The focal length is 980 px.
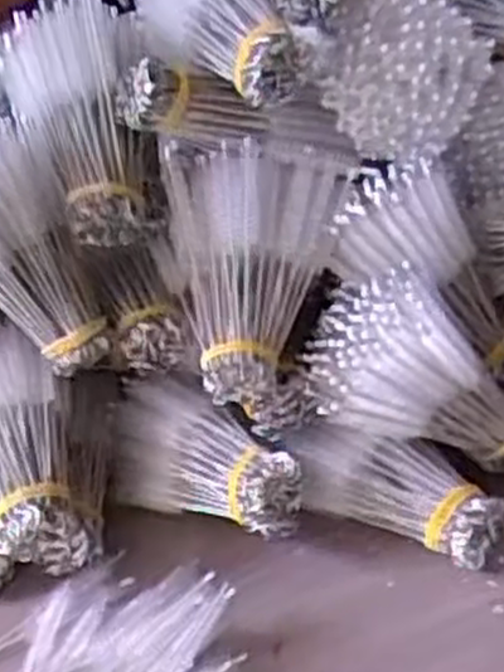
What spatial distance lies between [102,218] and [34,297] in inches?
1.92

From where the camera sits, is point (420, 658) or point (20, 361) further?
point (20, 361)

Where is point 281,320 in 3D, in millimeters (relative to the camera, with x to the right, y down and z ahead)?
(14, -7, 481)

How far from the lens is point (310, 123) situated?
48.0cm

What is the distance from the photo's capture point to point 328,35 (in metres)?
0.47

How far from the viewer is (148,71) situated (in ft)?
1.50

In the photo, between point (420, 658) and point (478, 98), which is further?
point (478, 98)

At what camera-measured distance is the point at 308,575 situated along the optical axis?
0.47 meters

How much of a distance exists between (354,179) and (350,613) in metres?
0.21

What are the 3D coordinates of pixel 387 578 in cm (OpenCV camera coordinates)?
(6.5, 11.6, 46.4)

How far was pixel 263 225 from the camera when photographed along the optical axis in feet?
1.53

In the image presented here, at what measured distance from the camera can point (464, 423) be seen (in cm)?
47.4

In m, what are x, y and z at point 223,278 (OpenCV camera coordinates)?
(-0.013, -0.027, 0.459)

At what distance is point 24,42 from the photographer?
1.586 feet

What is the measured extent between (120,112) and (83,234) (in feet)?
0.21

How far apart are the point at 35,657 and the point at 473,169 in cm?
31.5

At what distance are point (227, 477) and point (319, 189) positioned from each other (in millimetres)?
145

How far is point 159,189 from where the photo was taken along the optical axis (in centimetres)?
49.8

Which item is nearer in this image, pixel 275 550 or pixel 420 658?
pixel 420 658

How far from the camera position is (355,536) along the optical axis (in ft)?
1.59

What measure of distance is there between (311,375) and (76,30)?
7.87 inches
